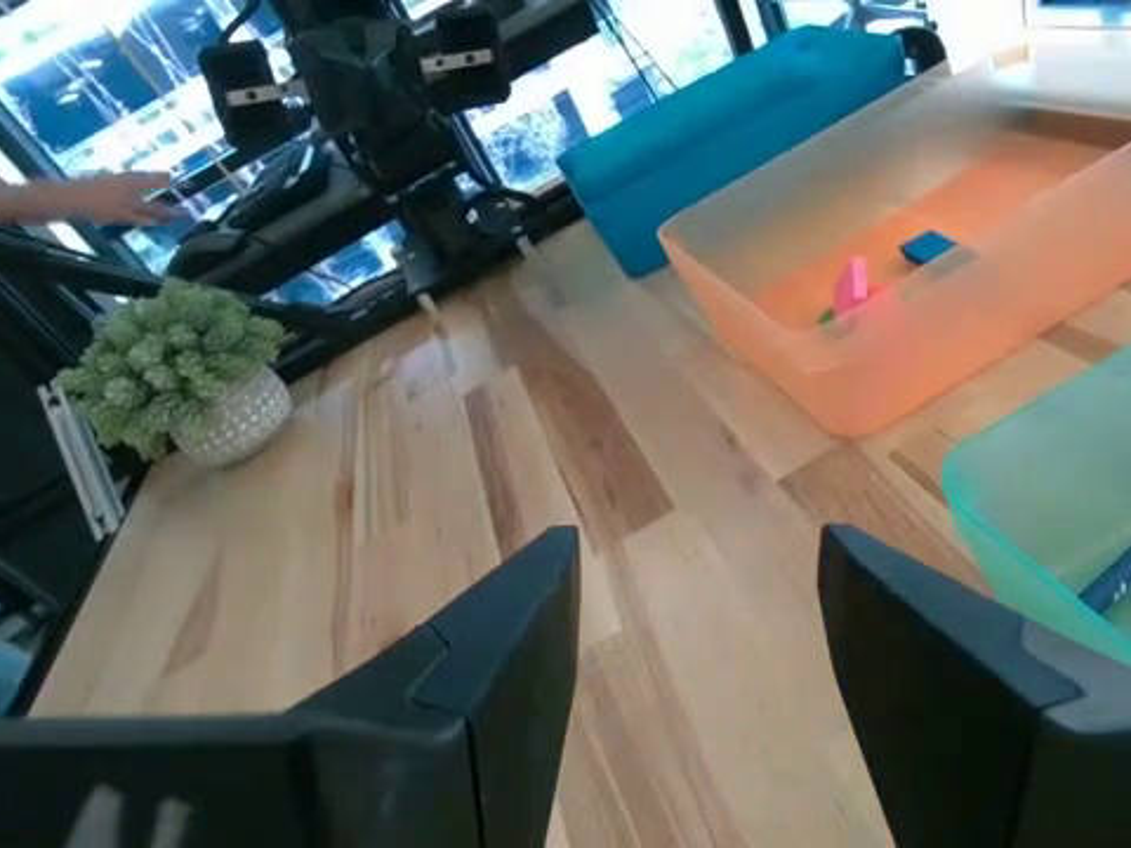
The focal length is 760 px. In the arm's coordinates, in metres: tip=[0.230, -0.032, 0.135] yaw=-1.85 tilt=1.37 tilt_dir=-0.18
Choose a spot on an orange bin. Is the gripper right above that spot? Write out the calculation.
Orange bin: pixel (1127, 163)
Going straight down, the gripper lands: below the picture
Offset right in the picture ≈ 0.168 m
Offset up in the picture ≈ 0.232 m
Picture right, in the arm's axes = (cos(yaw), sin(yaw)) = (cos(-1.85), sin(-1.85)) = (-0.276, -0.961)
Picture up, in the arm's axes = (-sin(yaw), cos(yaw)) = (0.961, -0.276)
Move = offset right × picture right + offset up × picture up = 0.168 × (-0.276, -0.961) + 0.232 × (0.961, -0.276) = (0.177, -0.225) m
Goal = tip + move = (0.230, -0.032) + (0.177, -0.225) = (0.407, -0.257) m
Distance to move = √(0.177² + (-0.225)²) = 0.286 m
Lined up (within 0.02 m)? 0.286 ≥ 0.02, so no
